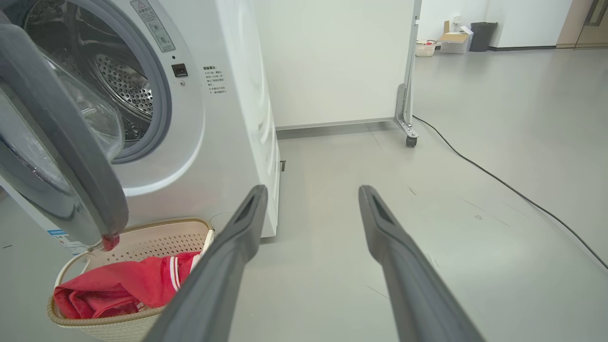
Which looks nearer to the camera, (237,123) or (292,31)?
(237,123)

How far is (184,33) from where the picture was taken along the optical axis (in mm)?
333

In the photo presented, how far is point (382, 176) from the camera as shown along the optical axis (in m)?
0.828

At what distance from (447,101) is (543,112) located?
44.9cm

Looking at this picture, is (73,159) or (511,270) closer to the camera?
(73,159)

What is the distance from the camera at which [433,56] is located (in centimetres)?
247.6

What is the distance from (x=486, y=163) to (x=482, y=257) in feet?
1.487

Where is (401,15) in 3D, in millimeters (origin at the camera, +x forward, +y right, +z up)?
(824, 352, 550)

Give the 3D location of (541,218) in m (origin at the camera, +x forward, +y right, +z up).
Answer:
(0.606, 0.643, -0.134)

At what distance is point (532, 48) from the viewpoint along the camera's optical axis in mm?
2408

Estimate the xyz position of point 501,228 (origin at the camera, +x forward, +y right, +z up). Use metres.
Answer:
(0.596, 0.517, -0.154)

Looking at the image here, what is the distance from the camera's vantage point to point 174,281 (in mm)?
472

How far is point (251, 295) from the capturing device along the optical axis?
1.662 ft

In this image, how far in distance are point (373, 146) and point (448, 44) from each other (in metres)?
2.382

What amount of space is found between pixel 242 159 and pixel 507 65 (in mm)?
2554

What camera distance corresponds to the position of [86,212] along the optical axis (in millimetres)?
245

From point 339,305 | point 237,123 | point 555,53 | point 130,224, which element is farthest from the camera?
point 555,53

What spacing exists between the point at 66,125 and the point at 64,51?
59.3cm

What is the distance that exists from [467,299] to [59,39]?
1092 mm

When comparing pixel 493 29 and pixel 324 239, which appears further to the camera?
pixel 493 29

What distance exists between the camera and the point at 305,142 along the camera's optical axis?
3.568 feet

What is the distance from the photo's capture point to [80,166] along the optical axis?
214 mm

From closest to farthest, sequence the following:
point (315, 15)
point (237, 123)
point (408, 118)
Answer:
point (237, 123)
point (315, 15)
point (408, 118)
